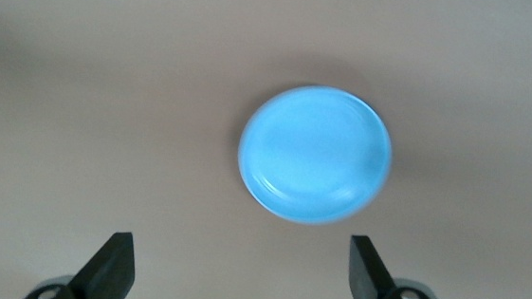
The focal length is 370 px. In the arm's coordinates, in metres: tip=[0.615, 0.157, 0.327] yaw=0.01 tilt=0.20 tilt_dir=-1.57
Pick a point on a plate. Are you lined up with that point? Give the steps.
Plate: pixel (315, 152)
Where the gripper would land: (258, 75)
Offset right in the image ≈ 0.076 m
Offset up in the image ≈ -0.111 m
Image right, in the arm's axes = (cos(yaw), sin(yaw)) = (cos(0.01), sin(0.01)) = (1.000, 0.010)
Image up, in the arm's axes = (-sin(yaw), cos(yaw)) = (-0.010, 1.000)
Move = offset right × image right + offset up × image up = 0.076 × (1.000, 0.010) + (-0.111) × (-0.010, 1.000) = (0.077, -0.110) m
Target = tip + move = (0.615, 0.157) + (0.077, -0.110) = (0.692, 0.047) m
Distance to move = √(0.077² + (-0.110)²) = 0.134 m
Lined up (within 0.02 m)? 0.134 ≥ 0.02, so no
